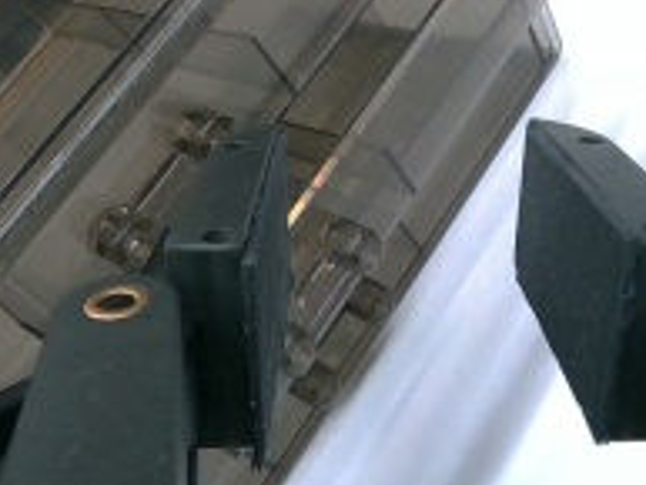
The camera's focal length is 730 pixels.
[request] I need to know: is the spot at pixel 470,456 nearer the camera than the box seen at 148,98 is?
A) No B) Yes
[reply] A
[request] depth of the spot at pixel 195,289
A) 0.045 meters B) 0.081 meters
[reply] B
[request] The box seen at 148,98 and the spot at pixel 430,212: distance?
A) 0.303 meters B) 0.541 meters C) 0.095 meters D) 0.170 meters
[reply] C
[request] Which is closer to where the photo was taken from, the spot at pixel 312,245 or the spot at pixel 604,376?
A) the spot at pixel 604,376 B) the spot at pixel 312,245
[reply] A
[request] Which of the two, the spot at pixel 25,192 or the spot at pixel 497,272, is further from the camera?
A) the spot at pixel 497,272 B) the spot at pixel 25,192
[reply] A
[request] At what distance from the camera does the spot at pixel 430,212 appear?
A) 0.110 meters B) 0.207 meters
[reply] B
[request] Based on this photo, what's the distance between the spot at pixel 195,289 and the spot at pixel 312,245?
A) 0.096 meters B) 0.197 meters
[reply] A
